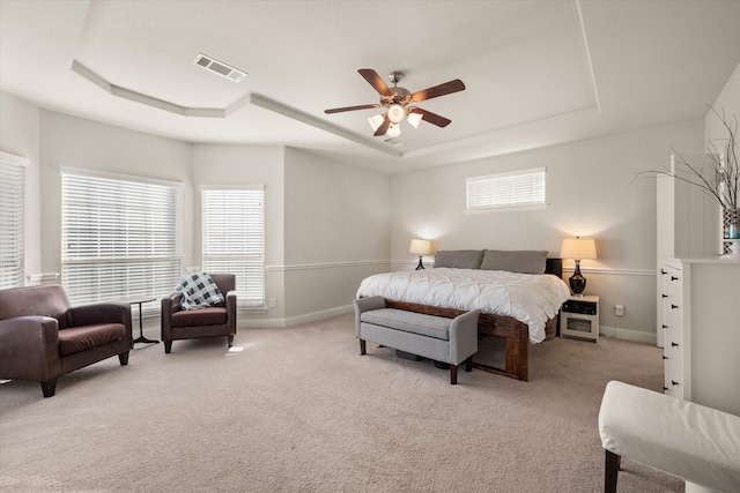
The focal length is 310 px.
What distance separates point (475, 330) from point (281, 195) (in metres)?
3.38

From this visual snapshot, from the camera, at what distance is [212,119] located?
147 inches

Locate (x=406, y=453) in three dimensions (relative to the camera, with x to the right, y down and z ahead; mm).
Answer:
(219, 1242, 1875)

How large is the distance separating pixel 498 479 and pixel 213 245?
4.55 metres

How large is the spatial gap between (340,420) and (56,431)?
1.91 meters

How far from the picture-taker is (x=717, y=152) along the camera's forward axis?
10.2 feet

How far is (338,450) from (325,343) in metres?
2.08

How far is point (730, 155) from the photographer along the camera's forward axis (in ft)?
9.21

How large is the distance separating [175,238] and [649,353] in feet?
20.4

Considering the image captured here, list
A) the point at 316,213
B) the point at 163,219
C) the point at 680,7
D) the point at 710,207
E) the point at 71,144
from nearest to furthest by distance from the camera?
1. the point at 680,7
2. the point at 710,207
3. the point at 71,144
4. the point at 163,219
5. the point at 316,213

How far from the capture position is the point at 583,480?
1649 mm

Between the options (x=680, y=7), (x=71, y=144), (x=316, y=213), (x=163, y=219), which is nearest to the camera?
(x=680, y=7)

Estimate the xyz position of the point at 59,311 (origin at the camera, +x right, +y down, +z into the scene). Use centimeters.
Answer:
(-311, 65, 313)

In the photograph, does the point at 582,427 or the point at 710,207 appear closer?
the point at 582,427

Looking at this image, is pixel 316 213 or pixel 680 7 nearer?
pixel 680 7

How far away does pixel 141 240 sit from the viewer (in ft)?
14.0

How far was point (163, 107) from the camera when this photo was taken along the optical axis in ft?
11.5

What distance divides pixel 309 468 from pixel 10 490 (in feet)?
4.93

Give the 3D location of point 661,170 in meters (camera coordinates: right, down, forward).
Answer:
(3.68, -0.96, 3.94)

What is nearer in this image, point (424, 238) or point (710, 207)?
point (710, 207)

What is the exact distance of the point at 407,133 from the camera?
4.48 meters

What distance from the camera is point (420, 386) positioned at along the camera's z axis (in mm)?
2768

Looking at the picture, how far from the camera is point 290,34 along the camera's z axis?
2303mm
